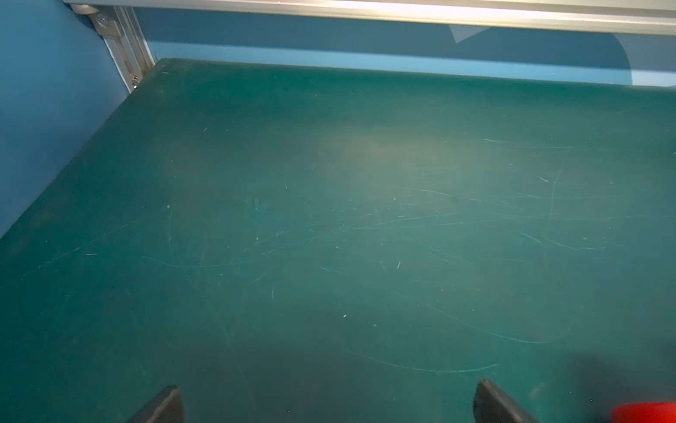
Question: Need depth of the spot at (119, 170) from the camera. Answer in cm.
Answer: 22.7 cm

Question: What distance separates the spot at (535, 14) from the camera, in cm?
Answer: 29.9 cm

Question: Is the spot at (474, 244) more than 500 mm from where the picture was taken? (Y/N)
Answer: N

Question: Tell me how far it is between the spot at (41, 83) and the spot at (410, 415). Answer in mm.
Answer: 413 mm

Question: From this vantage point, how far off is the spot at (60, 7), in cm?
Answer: 29.2 cm

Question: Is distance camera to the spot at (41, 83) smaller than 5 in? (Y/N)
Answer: N

